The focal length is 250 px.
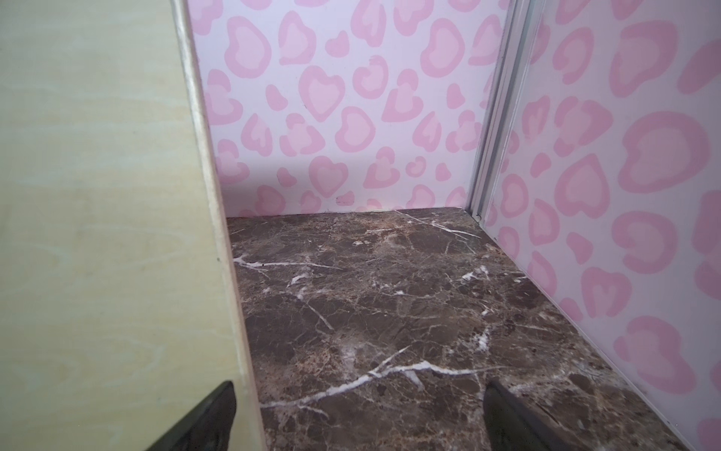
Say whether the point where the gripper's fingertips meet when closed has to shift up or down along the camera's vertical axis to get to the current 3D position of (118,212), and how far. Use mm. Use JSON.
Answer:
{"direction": "up", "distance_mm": 55}

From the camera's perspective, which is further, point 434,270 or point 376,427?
point 434,270

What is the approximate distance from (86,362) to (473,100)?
1.716 feet

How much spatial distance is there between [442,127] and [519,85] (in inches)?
4.99

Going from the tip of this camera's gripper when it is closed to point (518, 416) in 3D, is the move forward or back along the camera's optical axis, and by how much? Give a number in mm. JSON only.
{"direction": "back", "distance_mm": 22}

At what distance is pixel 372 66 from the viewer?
0.404m

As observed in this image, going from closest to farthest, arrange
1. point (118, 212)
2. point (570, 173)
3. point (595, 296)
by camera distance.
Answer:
point (118, 212) → point (595, 296) → point (570, 173)

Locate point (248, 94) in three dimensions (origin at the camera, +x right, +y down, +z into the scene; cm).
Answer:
(-17.6, -19.8, 40.6)

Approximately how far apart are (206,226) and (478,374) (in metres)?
0.240

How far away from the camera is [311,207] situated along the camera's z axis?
1.644ft

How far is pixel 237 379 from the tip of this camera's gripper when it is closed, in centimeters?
4.9

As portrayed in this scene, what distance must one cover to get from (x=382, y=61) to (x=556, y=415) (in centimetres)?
44.8

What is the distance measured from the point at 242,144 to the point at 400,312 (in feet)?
1.210

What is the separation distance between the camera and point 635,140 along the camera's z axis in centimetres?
26.0

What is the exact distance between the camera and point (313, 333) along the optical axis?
0.842 ft

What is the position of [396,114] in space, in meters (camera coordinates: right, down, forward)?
(0.067, -0.181, 0.438)

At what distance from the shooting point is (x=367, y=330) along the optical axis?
0.259 metres

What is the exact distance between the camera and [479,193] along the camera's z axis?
49.4 cm

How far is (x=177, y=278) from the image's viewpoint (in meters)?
0.095

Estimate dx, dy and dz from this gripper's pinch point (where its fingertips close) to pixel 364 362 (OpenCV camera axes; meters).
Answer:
(0.006, 0.066, 0.136)

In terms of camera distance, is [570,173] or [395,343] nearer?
[395,343]

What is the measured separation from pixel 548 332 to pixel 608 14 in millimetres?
331

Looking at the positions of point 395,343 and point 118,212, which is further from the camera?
point 395,343

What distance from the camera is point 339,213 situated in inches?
18.28

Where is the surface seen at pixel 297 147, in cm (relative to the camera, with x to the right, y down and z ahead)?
(-10.6, -13.0, 45.0)

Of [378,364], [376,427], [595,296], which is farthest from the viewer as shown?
[595,296]

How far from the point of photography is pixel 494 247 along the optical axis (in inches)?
14.90
